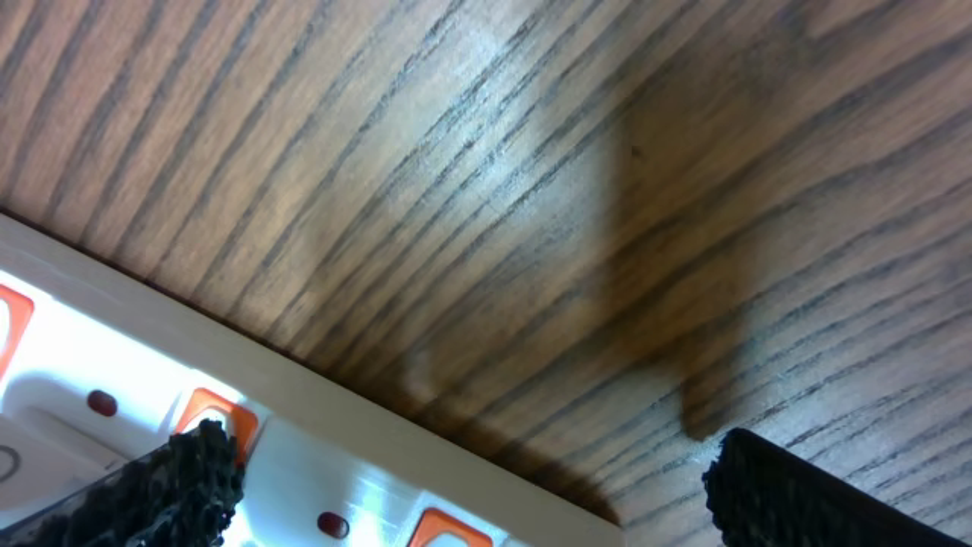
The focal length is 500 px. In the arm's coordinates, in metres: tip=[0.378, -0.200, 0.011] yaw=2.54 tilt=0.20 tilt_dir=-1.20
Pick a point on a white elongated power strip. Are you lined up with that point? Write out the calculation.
White elongated power strip: pixel (102, 339)
Where the gripper would land: (494, 402)
Error right in the image ~ -0.080 m
Error up in the image ~ 0.018 m
Image right, in the arm's axes = (cos(yaw), sin(yaw)) = (cos(2.54), sin(2.54)) = (-0.824, 0.566)
Image up, in the arm's axes = (-sin(yaw), cos(yaw)) = (-0.566, -0.824)
Move = error right * image right + error up * image up = -0.080 * (-0.824, 0.566) + 0.018 * (-0.566, -0.824) = (0.056, -0.060) m
Target = tip + move = (0.378, -0.200) + (0.056, -0.060) = (0.434, -0.260) m
Length of the move = sqrt(0.056**2 + (-0.060)**2) = 0.082 m
Lined up (within 0.02 m)? 0.082 >= 0.02, so no
